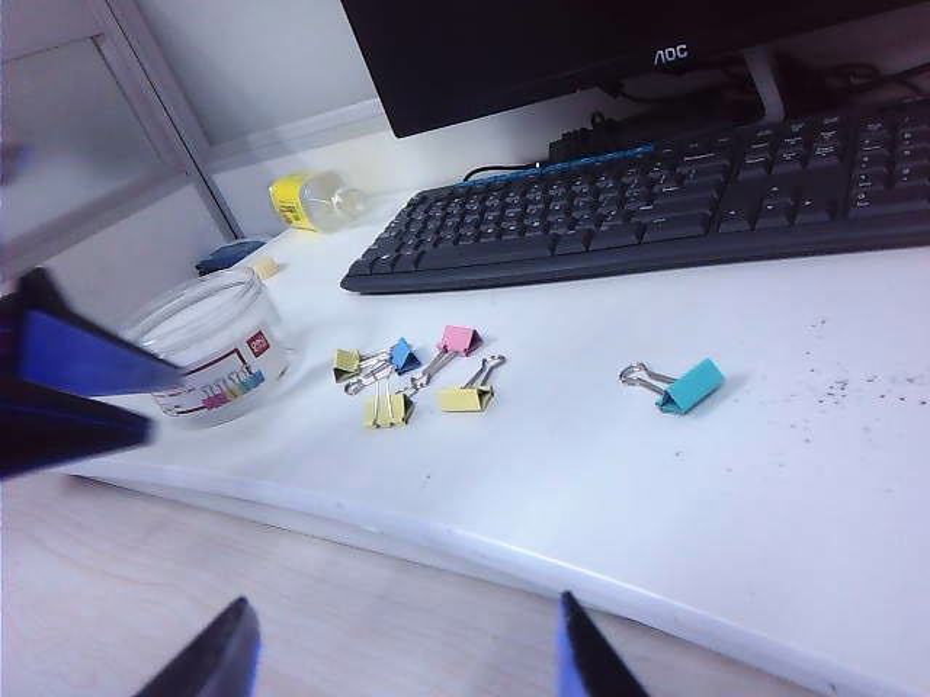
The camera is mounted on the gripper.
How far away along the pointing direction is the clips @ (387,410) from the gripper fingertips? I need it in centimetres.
About 22.6cm, forward only.
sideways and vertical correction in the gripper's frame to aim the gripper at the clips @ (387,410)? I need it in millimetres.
Move 43mm to the left and 136mm down.
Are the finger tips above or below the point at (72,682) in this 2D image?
The finger tips appear above the point at (72,682) in the 2D image.
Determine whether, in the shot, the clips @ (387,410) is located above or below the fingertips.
In the shot, the clips @ (387,410) is above the fingertips.
